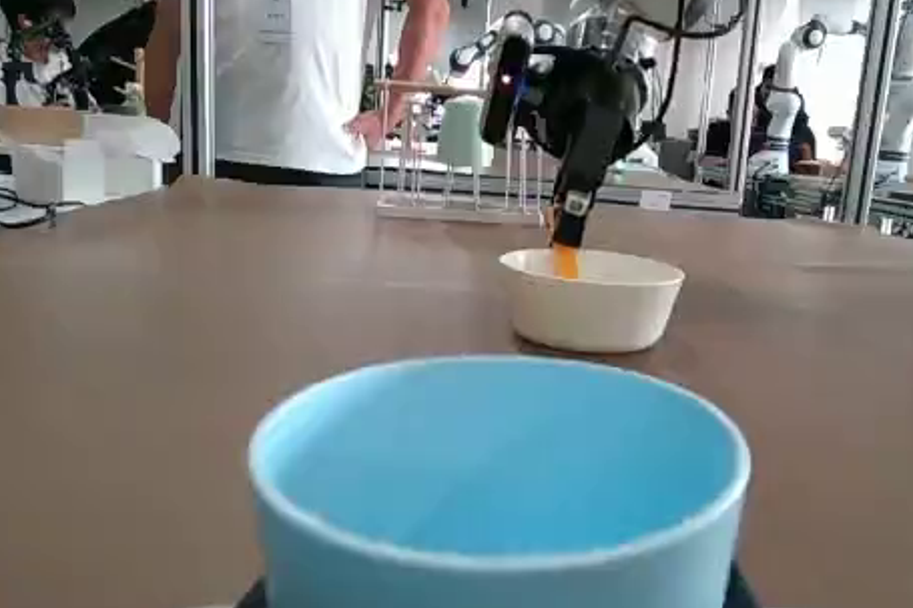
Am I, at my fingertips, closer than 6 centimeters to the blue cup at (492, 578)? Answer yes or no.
No.
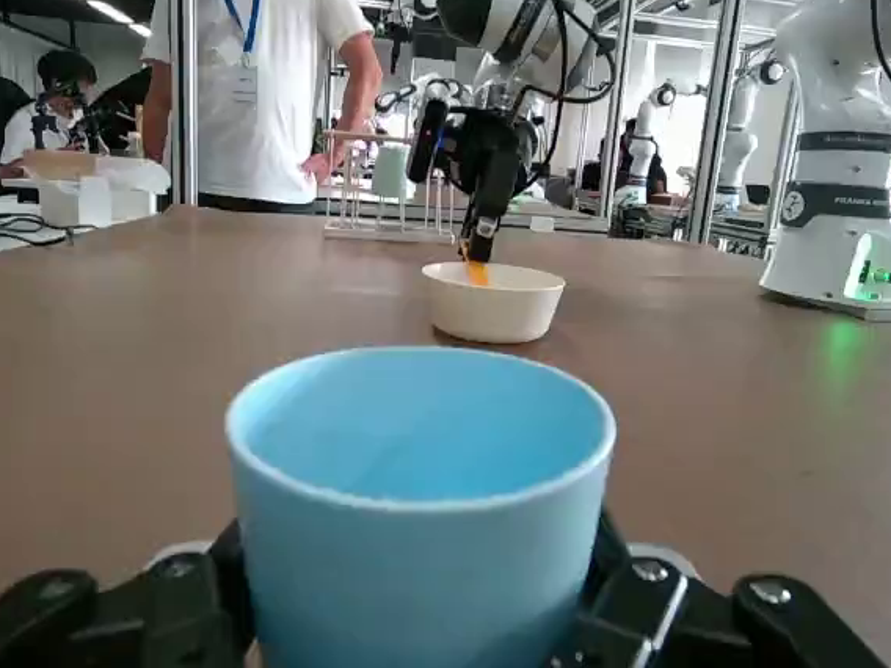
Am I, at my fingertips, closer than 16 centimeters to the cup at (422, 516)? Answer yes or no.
Yes.
